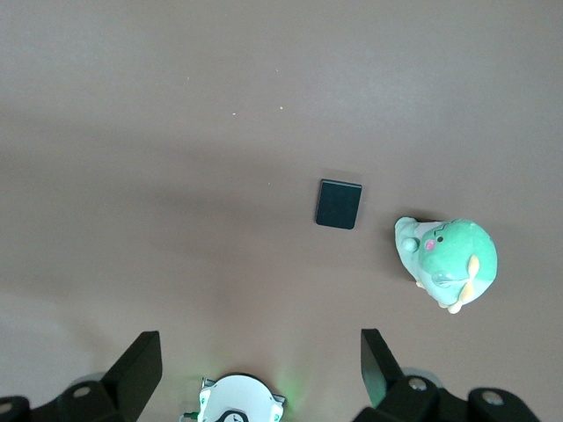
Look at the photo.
How far forward is the plush, measured from the fingertips along where the gripper points, in cm? Return JSON. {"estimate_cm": 28.8}
My fingers vs the plush: how far apart, left to right, in cm? Return JSON. Use signs: + is right. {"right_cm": 23.5}
